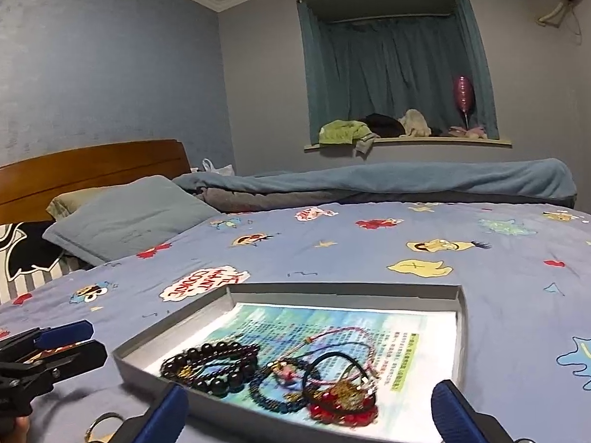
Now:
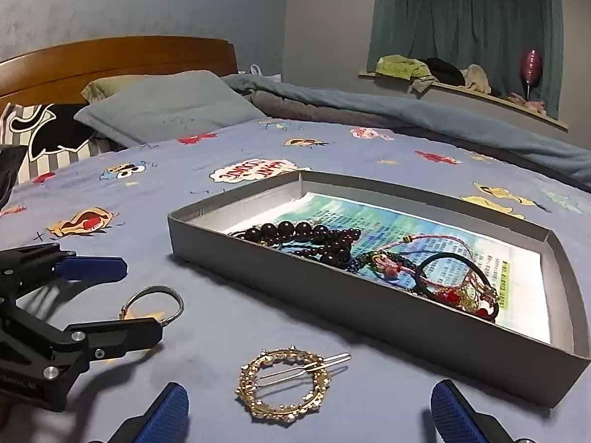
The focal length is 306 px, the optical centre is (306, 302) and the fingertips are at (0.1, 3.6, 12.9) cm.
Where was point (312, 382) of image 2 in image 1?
out of view
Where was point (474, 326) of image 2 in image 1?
[331, 436]
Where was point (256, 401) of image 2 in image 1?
out of view
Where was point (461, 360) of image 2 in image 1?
out of view
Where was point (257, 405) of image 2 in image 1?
out of view
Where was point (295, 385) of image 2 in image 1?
out of view
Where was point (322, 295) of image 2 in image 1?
[219, 418]
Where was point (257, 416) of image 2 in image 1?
out of view
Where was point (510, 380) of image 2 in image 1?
out of view
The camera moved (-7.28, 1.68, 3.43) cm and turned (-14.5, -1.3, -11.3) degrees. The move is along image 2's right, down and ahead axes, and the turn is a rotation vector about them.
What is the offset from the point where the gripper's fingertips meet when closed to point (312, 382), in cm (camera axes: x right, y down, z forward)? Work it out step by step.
Same point in image 1: out of view, so can't triangulate
Depth ≈ 13.2 cm
Right of the camera = (x - centre x) · depth / focal length = (312 - 306) · 13.2 / 306 = 0.3 cm
Down from the camera = (y - centre y) · depth / focal length = (382 - 302) · 13.2 / 306 = 3.5 cm
From the fingertips = (right, down, depth) - fingertips = (0.3, 3.5, 13.2) - (0.1, 3.6, 12.9) = (0.2, -0.1, 0.3) cm
Would the fingertips close on that exact spot? yes
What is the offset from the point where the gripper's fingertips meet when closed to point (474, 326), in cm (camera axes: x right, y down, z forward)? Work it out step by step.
Same point in image 1: (331, 436)
Lens distortion: too large to triangulate
Depth ≈ 11.5 cm
Right of the camera ≈ 7.1 cm
Down from the camera ≈ 1.0 cm
From the fingertips = (right, down, depth) - fingertips = (7.1, 1.0, 11.5) - (0.1, 3.6, 12.9) = (7.0, -2.6, -1.4) cm
Would the fingertips close on that exact spot? no
